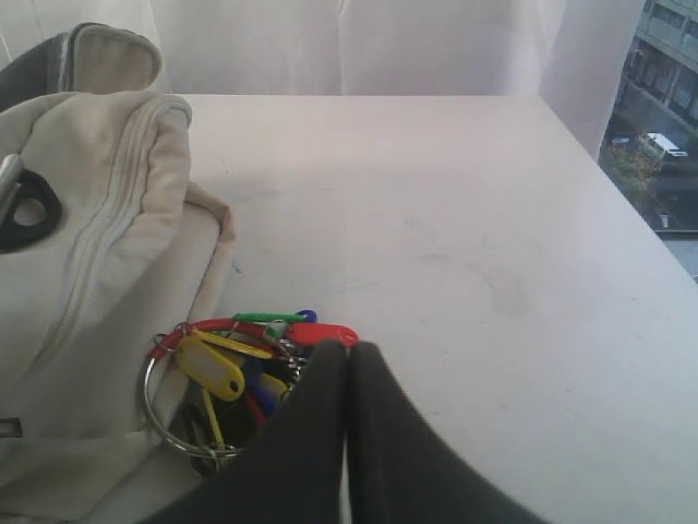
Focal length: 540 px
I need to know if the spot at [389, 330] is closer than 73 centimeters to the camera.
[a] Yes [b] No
a
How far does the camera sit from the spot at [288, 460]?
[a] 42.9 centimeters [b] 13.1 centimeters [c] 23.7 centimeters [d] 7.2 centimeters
d
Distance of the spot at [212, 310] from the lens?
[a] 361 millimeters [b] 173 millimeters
a
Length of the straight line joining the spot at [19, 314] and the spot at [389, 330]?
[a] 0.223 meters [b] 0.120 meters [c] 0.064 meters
a
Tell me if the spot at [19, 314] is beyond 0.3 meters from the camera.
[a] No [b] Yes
a
